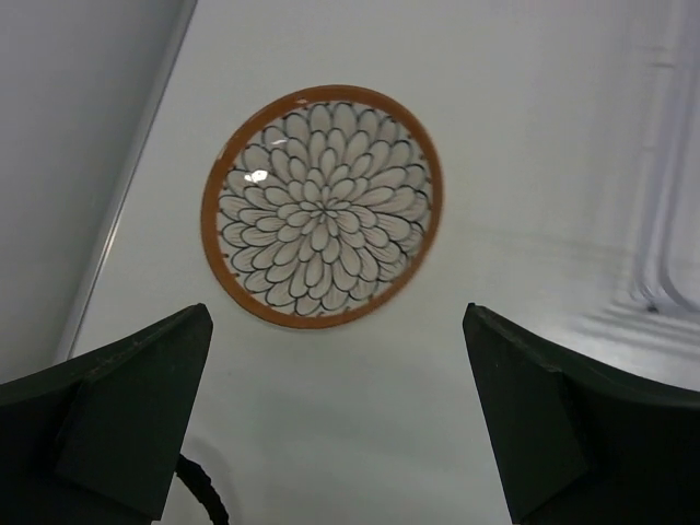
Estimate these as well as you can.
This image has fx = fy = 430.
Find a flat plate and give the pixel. (323, 208)
